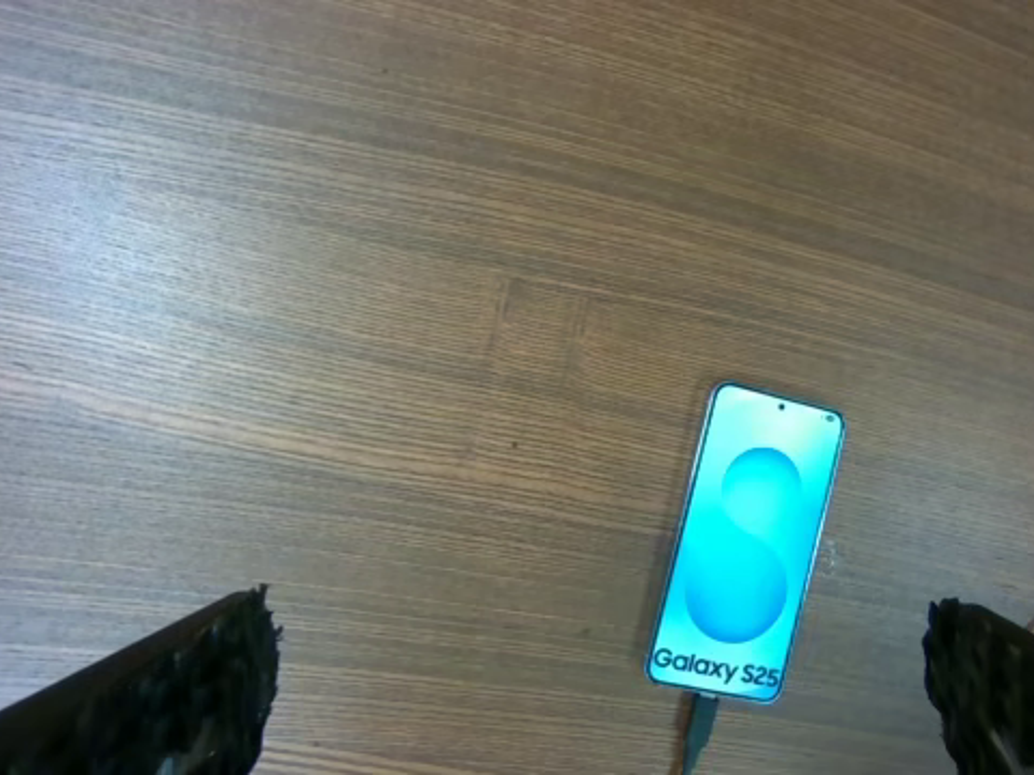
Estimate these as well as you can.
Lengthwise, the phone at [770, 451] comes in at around 14.5 centimetres.
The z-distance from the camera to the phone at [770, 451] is 33.5 centimetres.
